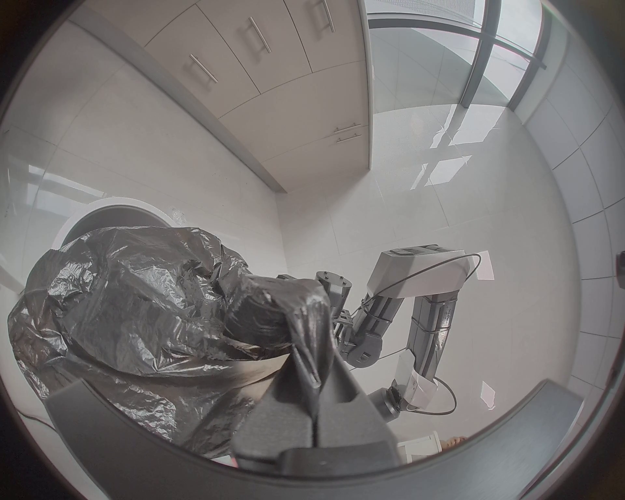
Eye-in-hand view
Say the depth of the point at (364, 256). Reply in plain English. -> The camera sees the point at (364, 256) at a depth of 43.1 inches.
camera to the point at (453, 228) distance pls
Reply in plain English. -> The range from the camera to the point at (453, 228) is 36.9 inches.
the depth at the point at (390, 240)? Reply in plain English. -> The point at (390, 240) has a depth from the camera of 41.7 inches.
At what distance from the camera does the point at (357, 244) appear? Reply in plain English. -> Measured from the camera, the point at (357, 244) is 44.0 inches away.
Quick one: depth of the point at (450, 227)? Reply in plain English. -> The point at (450, 227) sits 37.2 inches from the camera.
